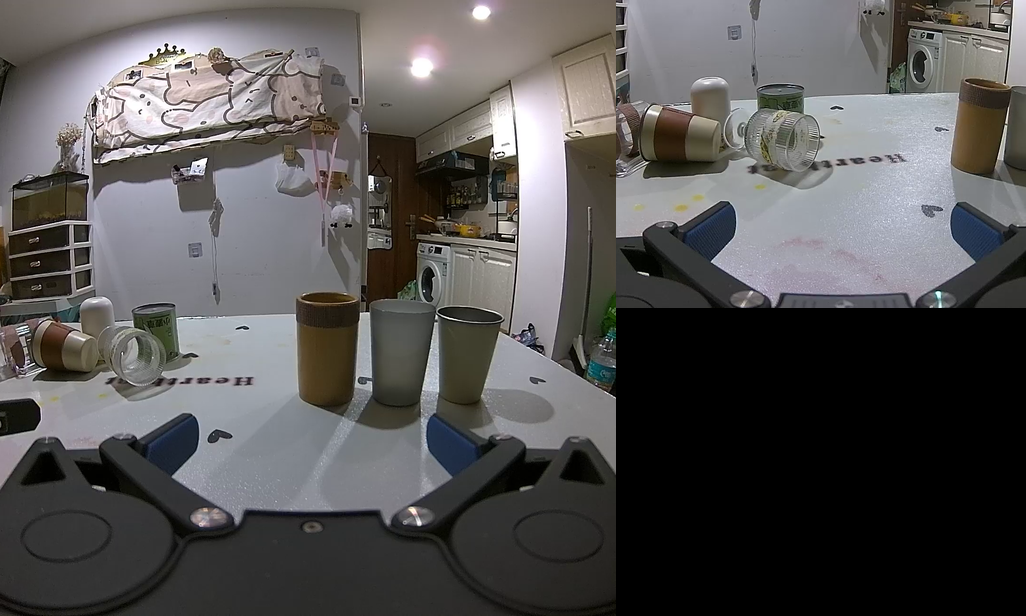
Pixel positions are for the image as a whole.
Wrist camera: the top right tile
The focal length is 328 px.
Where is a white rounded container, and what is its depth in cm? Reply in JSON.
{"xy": [710, 98], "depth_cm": 44.2}
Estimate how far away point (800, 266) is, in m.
0.25
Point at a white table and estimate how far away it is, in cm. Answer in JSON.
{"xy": [866, 185], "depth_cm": 39.1}
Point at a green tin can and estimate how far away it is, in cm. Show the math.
Position in the image: (781, 98)
Opposite edges: (756, 95), (804, 99)
Span in the image = sqrt((804 - 756)^2 + (99 - 95)^2) = 48 px
Real span: about 7.1 cm
Depth = focal length * real span / span in the image = 328 * 7.1 / 48 = 48.5 cm
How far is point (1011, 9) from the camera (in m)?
1.90
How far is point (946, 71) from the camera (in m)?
2.77
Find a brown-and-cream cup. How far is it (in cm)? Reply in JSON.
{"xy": [680, 132], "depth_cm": 38.5}
